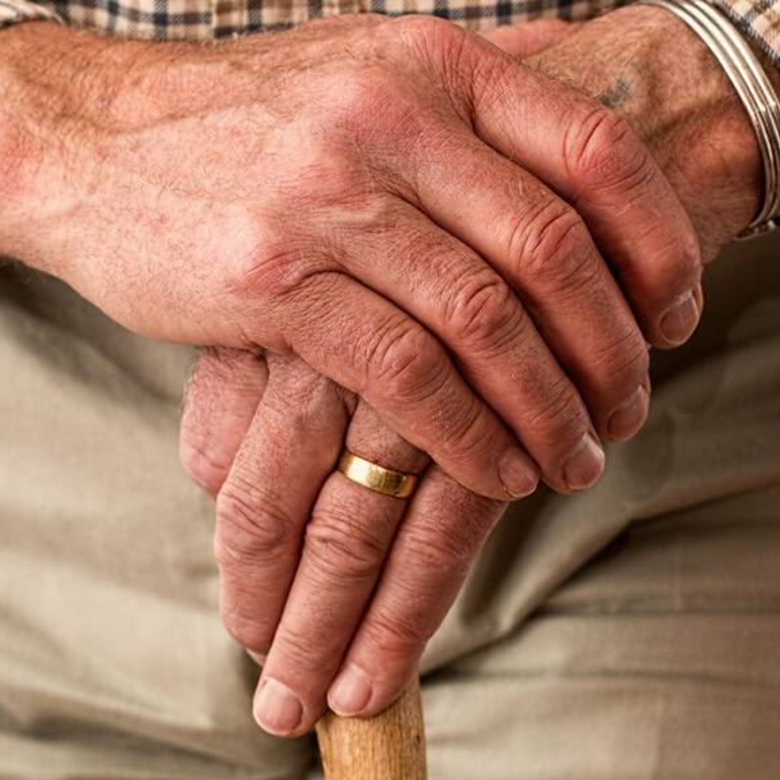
(1) How far is point <45, 448> to the gold wedding ring at <375, 477>?
Solution: Approximately 14.9 cm.
(2) What distance is there between point <71, 88> and point <304, 157>?
Solution: Approximately 8.4 cm.
(3) Distance from camera to the gold wedding ring: does it exceed 80 cm? True or false?
Solution: False.
(4) distance from camera to point <304, 157>?
Solution: Approximately 52.0 cm.
